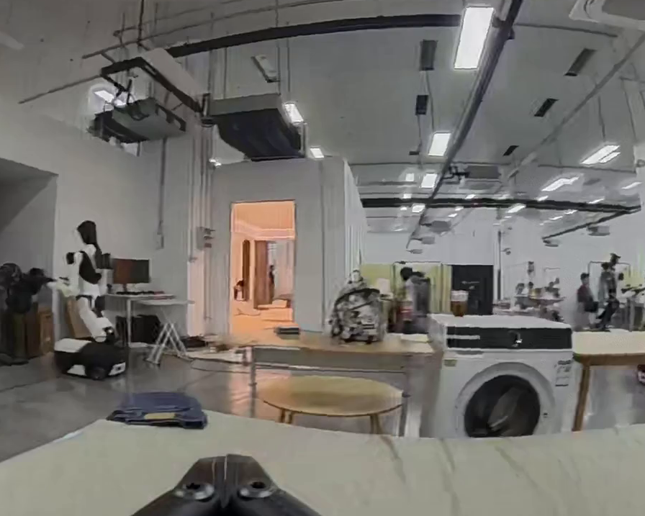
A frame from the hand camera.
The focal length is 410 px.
Would you say the spot at pixel column 517, row 26 or the spot at pixel column 304, row 54 is farther from the camera? Answer in a sentence.
It's the spot at pixel column 304, row 54.
Which lies at the greater depth: the spot at pixel column 186, row 18 or the spot at pixel column 440, row 435? Answer in a sentence.
It would be the spot at pixel column 186, row 18.
What's the distance from my viewpoint to the spot at pixel column 209, row 18? (in centimeters) A rough figure will do. Tell me briefly.
About 574 cm.
Which is further off, the spot at pixel column 229, row 296 or the spot at pixel column 160, row 374? Answer in a sentence.
That would be the spot at pixel column 229, row 296.
